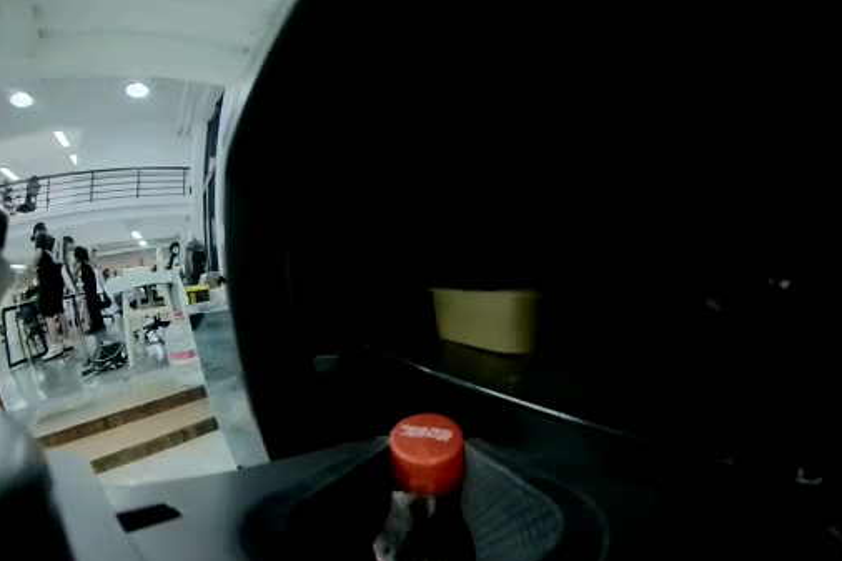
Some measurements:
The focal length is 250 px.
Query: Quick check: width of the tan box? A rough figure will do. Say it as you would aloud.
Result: five centimetres
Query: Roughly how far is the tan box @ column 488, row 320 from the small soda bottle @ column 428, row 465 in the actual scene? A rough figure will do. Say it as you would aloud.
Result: twelve centimetres
